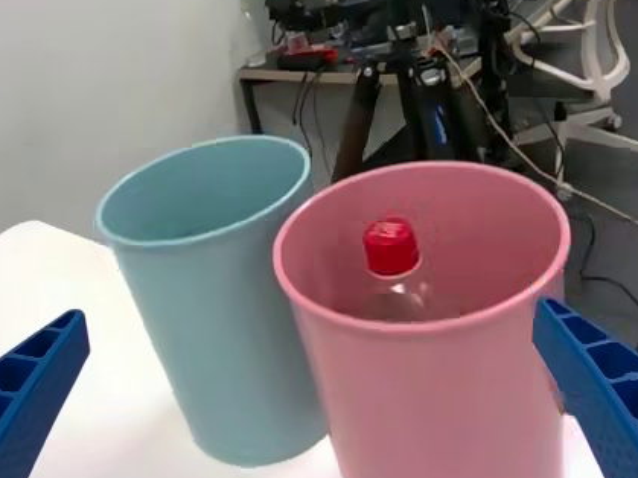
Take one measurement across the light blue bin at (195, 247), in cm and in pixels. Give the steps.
Physical size ≈ 25.9 cm
Opposite edges: (200, 145), (218, 458)
Size in pixels = sqrt((218 - 200)^2 + (458 - 145)^2) = 314 px
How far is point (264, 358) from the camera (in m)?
0.431
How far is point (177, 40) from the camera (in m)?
1.792
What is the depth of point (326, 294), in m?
0.407
